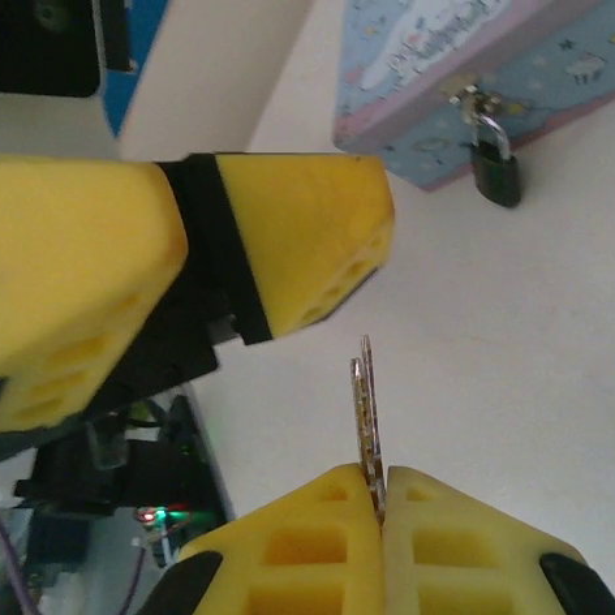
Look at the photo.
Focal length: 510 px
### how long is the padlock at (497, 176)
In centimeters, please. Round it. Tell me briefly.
Probably 5 cm.

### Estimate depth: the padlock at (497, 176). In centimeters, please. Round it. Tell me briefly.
It's roughly 27 cm from the lens.

